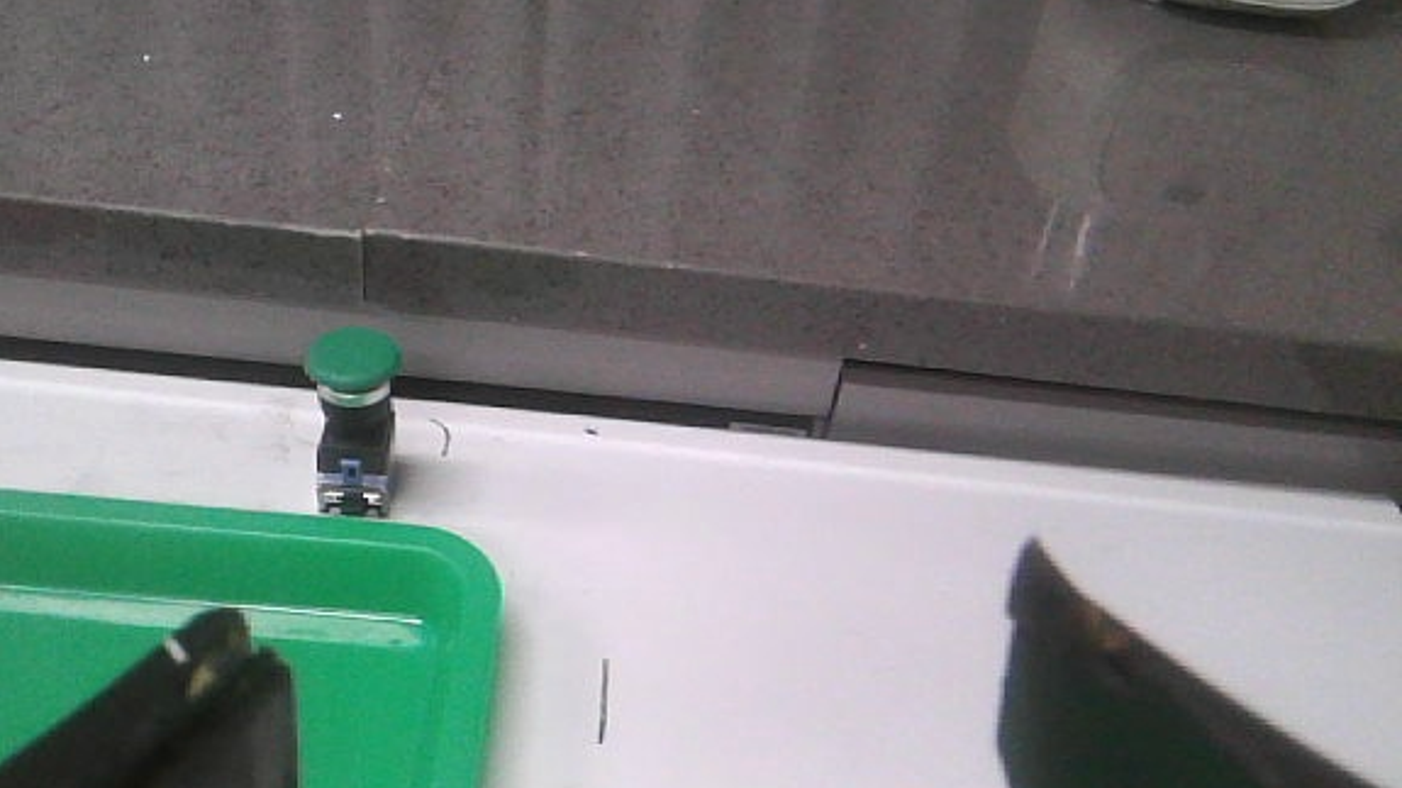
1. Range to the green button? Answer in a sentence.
Looking through the camera, the green button is about 0.483 m away.
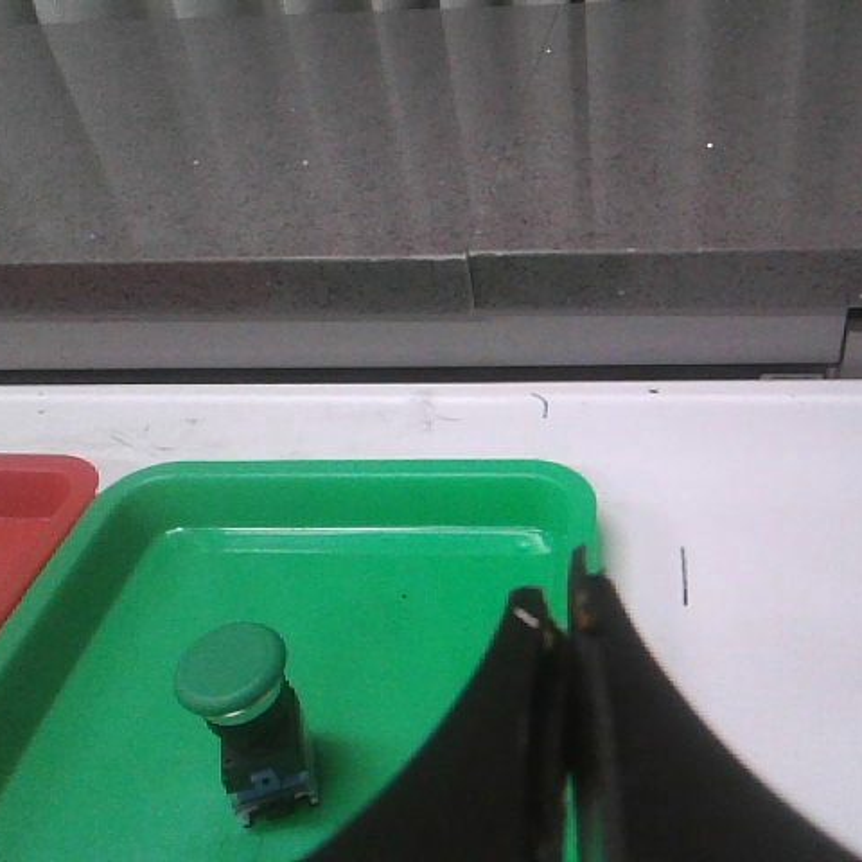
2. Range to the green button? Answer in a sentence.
Looking through the camera, the green button is about 0.304 m away.
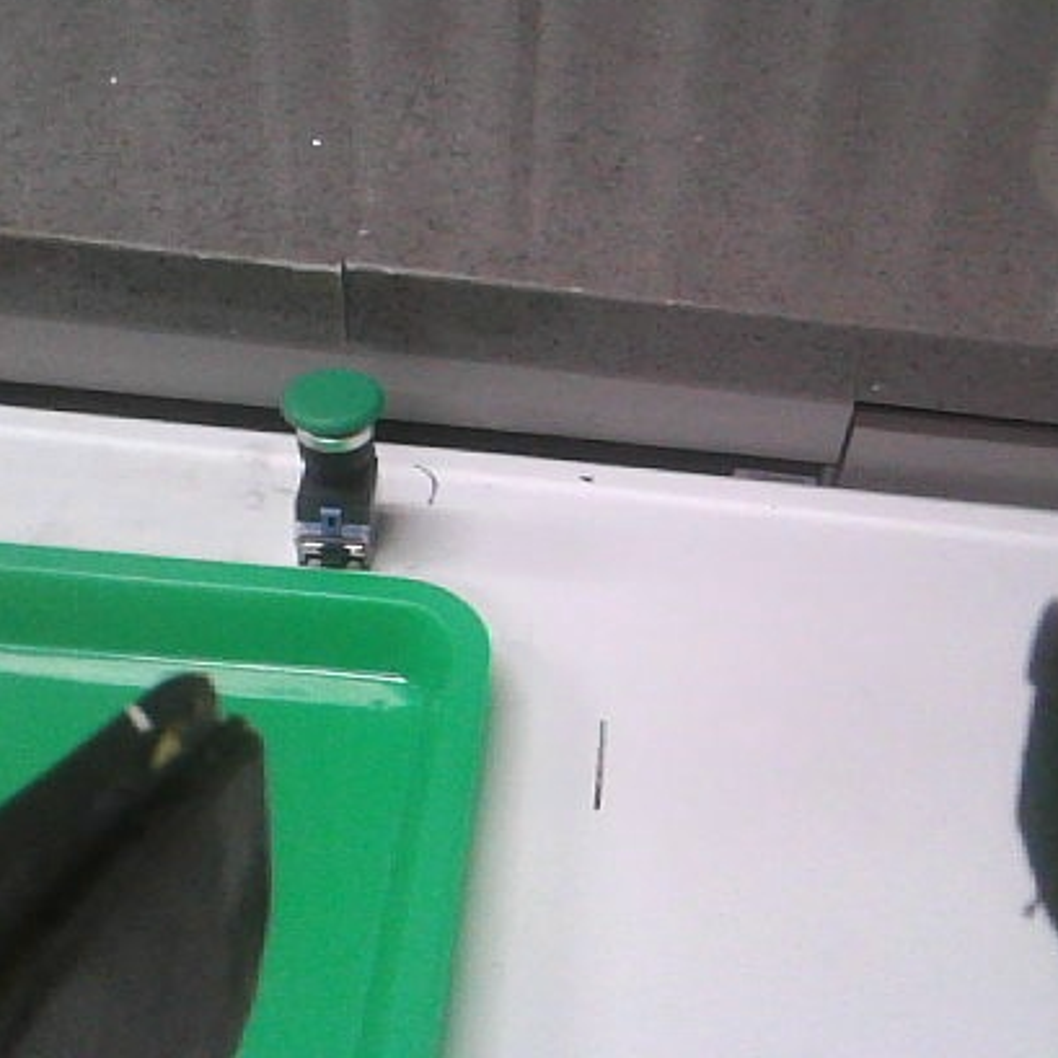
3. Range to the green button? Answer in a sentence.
Looking through the camera, the green button is about 0.483 m away.
